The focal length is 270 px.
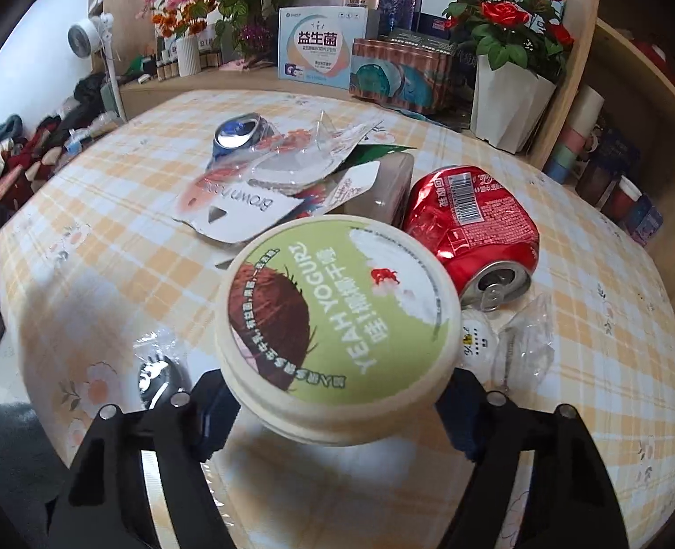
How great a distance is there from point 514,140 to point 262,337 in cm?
58.3

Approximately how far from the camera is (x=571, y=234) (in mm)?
250

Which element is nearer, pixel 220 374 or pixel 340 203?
pixel 220 374

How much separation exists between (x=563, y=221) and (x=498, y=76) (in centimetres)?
29.3

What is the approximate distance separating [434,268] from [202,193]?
0.516ft

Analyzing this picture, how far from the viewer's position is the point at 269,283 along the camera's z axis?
86mm

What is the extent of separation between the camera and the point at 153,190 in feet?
0.722

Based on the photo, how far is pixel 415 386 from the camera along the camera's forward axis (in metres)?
0.067

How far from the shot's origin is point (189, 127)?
32.1 cm

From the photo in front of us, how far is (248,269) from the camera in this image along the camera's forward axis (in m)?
0.089

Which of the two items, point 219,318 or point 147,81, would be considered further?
point 147,81

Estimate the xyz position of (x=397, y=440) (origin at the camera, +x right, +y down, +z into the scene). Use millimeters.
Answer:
(30, 83, 115)

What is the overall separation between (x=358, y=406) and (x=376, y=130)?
355 millimetres

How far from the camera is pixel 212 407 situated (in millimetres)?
73

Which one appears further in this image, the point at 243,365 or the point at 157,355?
the point at 157,355

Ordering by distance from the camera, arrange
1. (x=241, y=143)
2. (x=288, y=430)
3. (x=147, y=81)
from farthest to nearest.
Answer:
(x=147, y=81) → (x=241, y=143) → (x=288, y=430)

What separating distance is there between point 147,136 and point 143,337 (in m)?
0.358

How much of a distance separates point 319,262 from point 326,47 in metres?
0.702

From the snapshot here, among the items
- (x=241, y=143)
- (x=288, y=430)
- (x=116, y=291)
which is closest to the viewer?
(x=288, y=430)

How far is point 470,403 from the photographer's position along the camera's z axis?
74 millimetres

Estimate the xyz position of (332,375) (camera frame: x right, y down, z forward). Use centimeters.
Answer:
(-0.1, 2.7, 6.8)

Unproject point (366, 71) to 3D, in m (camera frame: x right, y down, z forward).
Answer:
(0.061, -0.430, 0.457)

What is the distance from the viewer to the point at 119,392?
0.109 meters
